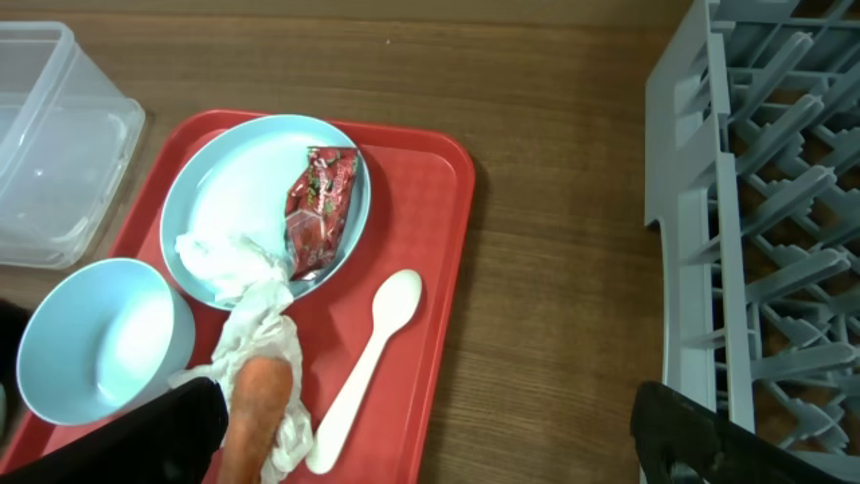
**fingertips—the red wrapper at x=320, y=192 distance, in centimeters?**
Estimated at 29.2 cm.

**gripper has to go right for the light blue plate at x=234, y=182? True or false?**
false

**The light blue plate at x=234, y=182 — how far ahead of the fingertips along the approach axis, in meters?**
About 0.313 m, forward only.

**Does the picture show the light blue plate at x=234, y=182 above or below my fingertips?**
The light blue plate at x=234, y=182 appears above the fingertips in the picture.

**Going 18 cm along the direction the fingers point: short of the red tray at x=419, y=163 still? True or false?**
true

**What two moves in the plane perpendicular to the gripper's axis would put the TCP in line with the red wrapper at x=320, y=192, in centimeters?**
In the tool frame, pointing the fingers straight at the red wrapper at x=320, y=192 calls for a shift of 8.9 cm to the left and 4.4 cm down.

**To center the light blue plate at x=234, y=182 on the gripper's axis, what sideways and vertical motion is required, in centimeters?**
It's 17.7 cm to the left and 4.6 cm down in the gripper's frame.

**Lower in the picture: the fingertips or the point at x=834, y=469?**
The point at x=834, y=469 is lower in the picture.

